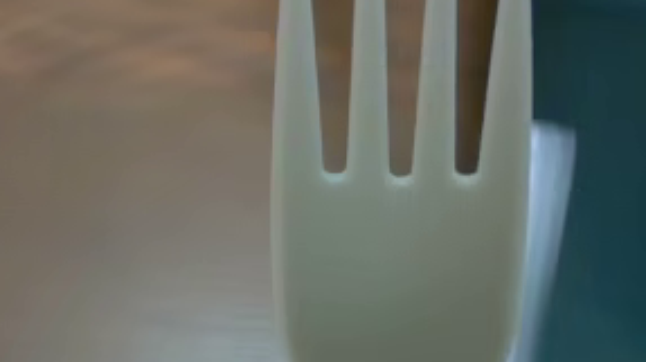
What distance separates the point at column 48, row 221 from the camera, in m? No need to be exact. 0.29 m from the camera.
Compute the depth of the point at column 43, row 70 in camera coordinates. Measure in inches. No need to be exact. Around 11 in.
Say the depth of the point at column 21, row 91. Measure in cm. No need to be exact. I'd estimate 29 cm.
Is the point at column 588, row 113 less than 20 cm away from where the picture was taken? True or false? False
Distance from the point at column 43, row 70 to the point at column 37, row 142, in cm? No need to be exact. roughly 3 cm
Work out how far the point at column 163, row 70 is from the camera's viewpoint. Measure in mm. About 290 mm from the camera.
